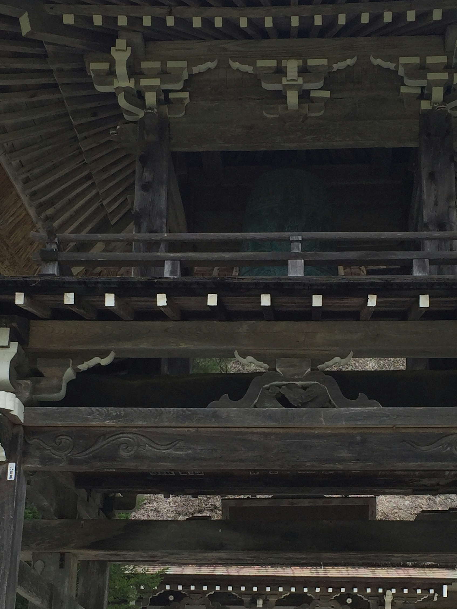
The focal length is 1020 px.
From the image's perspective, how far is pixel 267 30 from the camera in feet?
24.3

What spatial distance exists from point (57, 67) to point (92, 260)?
65.8 inches

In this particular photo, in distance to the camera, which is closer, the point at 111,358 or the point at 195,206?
the point at 111,358

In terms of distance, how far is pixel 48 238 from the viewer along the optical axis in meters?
6.90

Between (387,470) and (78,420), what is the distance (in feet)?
7.40

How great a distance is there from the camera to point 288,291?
636 centimetres

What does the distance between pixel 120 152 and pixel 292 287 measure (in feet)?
9.60

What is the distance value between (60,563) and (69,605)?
35cm

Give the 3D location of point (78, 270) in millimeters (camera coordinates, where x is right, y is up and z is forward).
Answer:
(-1452, 318, 10002)

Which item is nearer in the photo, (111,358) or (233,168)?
(111,358)

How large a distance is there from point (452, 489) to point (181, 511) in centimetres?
946

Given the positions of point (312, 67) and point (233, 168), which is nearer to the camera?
point (312, 67)

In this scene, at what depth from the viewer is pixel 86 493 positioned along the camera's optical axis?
8989 mm

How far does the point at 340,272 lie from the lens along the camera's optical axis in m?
9.89

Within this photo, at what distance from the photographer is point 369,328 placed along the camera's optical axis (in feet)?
22.2

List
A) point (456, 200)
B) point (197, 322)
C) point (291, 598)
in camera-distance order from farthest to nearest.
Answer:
1. point (291, 598)
2. point (456, 200)
3. point (197, 322)

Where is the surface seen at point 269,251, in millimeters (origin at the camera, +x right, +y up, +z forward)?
(288, 364, 7208)

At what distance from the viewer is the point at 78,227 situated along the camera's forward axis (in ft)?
31.1

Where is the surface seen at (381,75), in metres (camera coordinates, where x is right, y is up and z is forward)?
(1.14, 1.68, 7.70)

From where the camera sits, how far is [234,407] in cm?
672

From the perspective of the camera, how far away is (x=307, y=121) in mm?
7915

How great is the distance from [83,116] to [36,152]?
536 millimetres

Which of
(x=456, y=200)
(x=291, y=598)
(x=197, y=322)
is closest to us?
(x=197, y=322)
